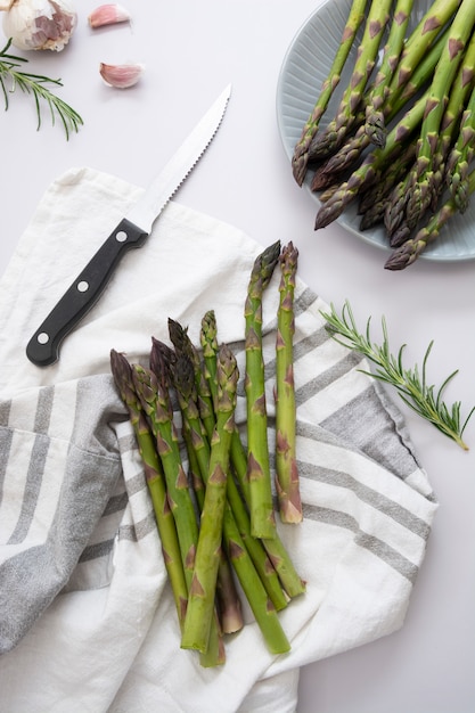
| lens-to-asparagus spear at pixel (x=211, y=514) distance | 684 millimetres |
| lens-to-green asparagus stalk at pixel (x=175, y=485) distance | 692 millimetres |
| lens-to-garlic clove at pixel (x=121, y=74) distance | 743 millimetres |
